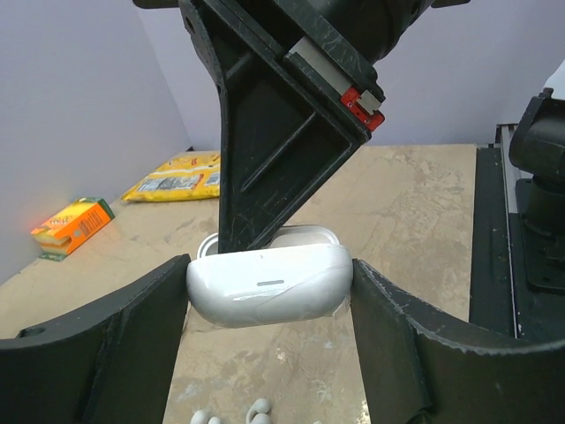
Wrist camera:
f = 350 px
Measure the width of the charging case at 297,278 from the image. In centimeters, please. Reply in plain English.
The charging case at 297,278 is approximately 2.9 cm in width.
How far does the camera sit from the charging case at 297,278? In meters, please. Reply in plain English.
The z-distance from the camera to the charging case at 297,278 is 0.126 m.
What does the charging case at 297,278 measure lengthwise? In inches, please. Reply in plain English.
The longest side of the charging case at 297,278 is approximately 2.5 in.
